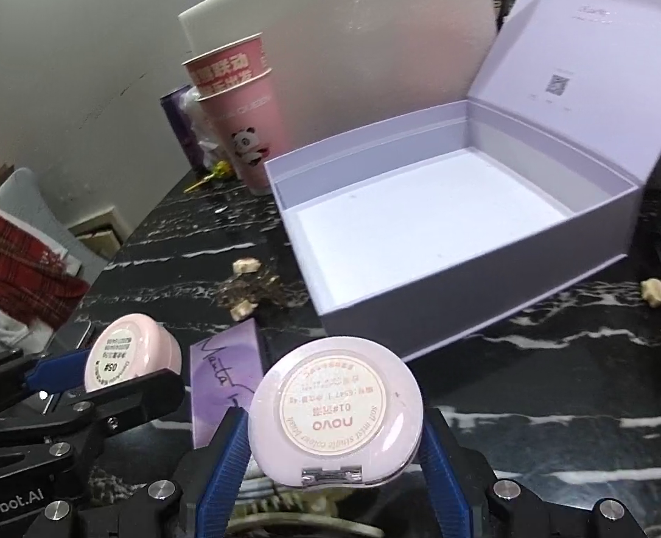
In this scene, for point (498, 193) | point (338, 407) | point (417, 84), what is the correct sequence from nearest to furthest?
1. point (338, 407)
2. point (498, 193)
3. point (417, 84)

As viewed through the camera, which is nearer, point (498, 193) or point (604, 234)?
point (604, 234)

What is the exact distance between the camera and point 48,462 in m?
0.069

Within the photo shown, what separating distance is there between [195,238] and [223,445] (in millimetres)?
343

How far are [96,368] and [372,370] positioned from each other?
126mm

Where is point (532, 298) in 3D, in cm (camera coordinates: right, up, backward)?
(12.6, -1.5, -21.0)

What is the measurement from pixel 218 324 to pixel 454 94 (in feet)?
1.080

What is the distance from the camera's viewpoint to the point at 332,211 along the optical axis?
1.137ft

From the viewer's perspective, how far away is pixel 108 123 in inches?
29.40

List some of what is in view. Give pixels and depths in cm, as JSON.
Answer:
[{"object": "hinged compact", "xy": [336, 417], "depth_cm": 10.6}]

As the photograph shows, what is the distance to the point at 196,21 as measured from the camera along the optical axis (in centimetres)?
35.8

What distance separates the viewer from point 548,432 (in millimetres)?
149

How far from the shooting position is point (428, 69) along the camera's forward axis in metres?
0.348

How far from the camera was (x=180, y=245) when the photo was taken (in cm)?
39.8

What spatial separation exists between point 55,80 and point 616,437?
3.763 ft

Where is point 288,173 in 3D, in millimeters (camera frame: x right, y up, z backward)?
(-40, 93, -353)

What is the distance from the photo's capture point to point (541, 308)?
0.675 ft
